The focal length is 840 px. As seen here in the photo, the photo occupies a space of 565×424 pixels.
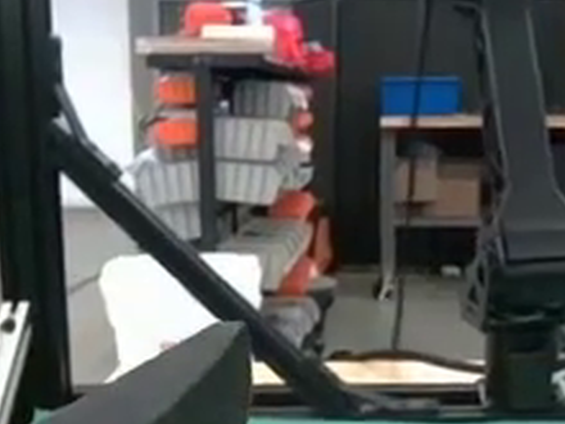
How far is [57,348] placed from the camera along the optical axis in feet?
2.113

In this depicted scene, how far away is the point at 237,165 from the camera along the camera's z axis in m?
2.642

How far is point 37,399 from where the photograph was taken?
643 mm

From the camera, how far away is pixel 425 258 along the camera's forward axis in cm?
393.9

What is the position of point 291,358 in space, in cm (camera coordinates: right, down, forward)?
(0.9, 10.8, 61.9)

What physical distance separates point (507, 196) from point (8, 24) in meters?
0.369

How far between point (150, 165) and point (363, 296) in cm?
140.7

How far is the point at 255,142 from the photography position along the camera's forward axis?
265.6 centimetres

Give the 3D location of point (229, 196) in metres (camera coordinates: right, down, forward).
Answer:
(-0.152, -0.048, 2.651)

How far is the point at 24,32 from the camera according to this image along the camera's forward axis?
603 mm

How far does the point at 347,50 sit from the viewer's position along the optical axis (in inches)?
151.04

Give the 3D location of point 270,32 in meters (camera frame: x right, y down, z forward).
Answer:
(-0.026, -0.570, 2.671)

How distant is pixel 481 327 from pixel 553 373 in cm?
6.8

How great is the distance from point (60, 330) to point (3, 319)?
40 millimetres

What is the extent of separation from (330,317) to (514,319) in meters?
2.881

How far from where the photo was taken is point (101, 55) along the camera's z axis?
4.990 m

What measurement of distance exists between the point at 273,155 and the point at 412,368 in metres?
1.977

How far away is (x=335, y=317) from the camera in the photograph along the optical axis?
11.307ft
